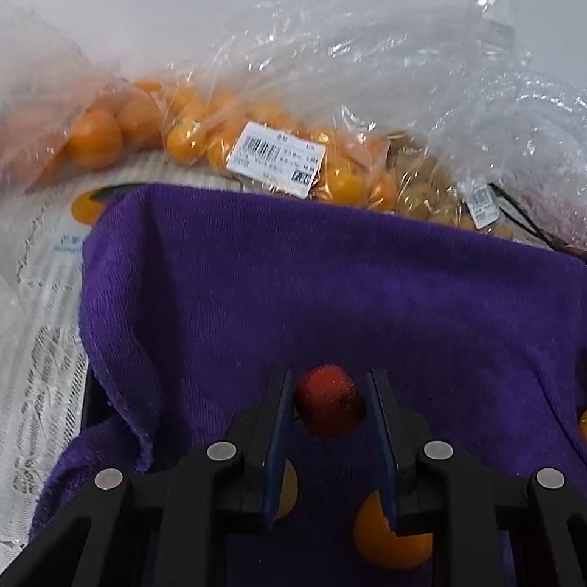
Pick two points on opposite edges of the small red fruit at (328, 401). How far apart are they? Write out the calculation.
True size ≈ 2.4 cm
Edge pixels: (316, 367), (341, 435)
Size in pixels = √((341 − 316)² + (435 − 367)²) = 72 px
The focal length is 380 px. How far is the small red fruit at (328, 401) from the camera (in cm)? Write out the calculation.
Distance from the camera = focal length × true size / size in pixels = 380 × 2.4 / 72 = 12.7 cm
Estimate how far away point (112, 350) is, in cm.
10.5
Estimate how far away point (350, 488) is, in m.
0.131
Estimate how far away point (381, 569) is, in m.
0.111
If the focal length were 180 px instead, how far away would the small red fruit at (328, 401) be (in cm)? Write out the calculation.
Distance from the camera = focal length × true size / size in pixels = 180 × 2.4 / 72 = 6.0 cm
